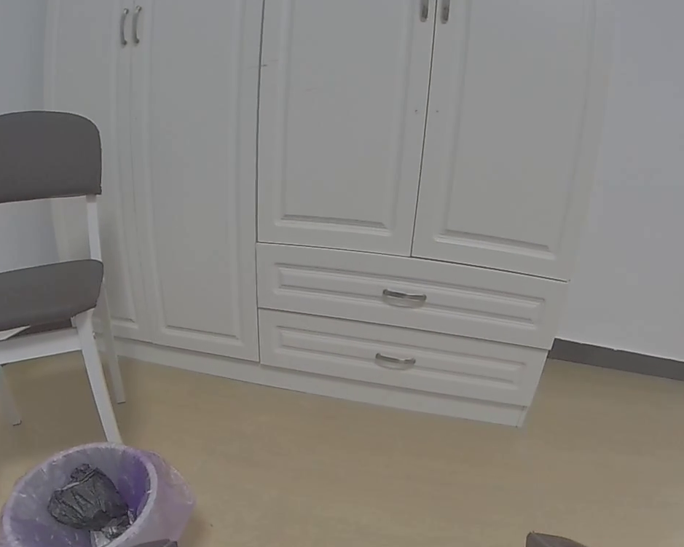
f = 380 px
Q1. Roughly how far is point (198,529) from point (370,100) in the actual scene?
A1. 983 millimetres or so.

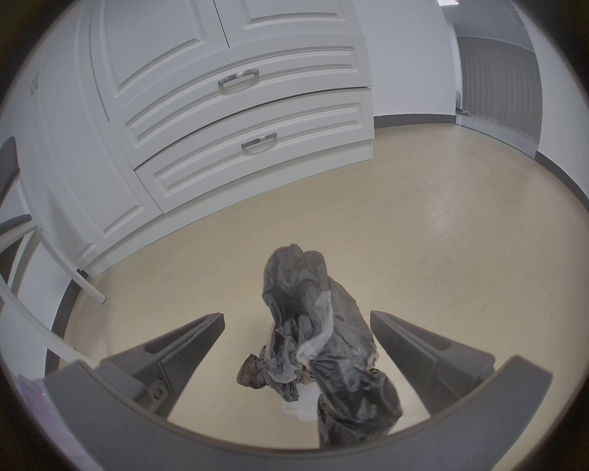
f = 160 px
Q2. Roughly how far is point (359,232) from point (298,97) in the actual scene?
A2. 402 millimetres or so.

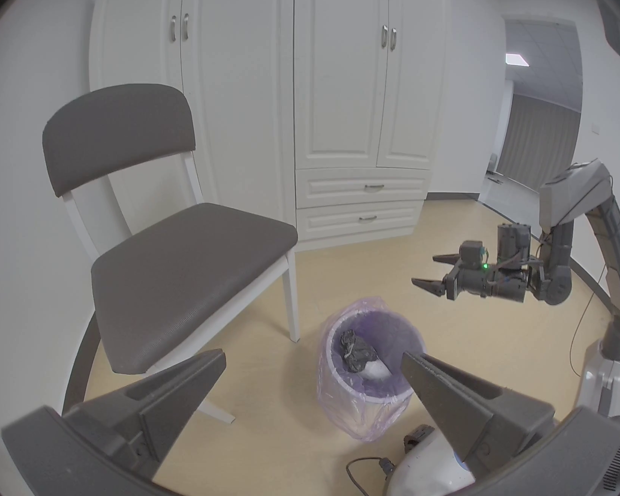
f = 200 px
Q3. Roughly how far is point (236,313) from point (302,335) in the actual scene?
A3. 403 millimetres or so.

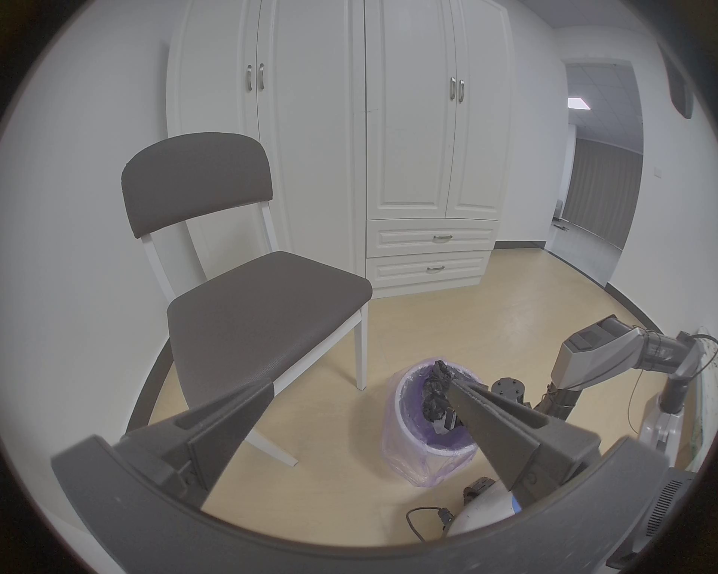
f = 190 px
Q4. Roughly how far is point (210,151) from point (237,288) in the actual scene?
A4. 346 millimetres or so.

